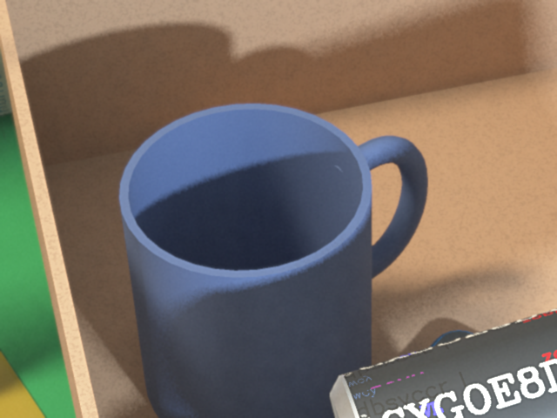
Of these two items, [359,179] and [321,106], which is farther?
[321,106]

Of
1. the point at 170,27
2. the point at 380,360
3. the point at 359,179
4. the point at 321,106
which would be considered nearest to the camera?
the point at 359,179

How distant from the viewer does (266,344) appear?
556 millimetres

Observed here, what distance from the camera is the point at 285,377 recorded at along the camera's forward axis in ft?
1.868

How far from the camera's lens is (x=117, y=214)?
69.1 centimetres

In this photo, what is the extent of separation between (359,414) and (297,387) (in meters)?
0.117

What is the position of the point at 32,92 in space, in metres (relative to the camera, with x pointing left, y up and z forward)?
(0.099, 0.047, 0.685)

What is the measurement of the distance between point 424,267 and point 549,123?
10.2 cm

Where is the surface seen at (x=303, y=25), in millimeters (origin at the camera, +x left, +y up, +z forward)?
(-10, 75, 696)

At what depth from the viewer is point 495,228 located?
26.67 inches

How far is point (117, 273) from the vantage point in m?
0.667

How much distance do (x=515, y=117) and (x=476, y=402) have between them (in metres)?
0.287

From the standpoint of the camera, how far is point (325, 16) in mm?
696

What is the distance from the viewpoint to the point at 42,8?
2.160 feet

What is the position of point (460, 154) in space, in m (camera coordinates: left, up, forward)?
(-0.076, 0.023, 0.710)

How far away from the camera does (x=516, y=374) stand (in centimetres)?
46.0

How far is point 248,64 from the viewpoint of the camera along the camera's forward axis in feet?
2.306

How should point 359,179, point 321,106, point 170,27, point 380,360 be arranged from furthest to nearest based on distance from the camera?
point 321,106
point 170,27
point 380,360
point 359,179

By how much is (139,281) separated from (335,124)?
0.186 metres

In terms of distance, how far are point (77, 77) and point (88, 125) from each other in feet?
0.087

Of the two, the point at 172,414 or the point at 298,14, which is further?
the point at 298,14

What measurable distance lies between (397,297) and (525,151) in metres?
0.099
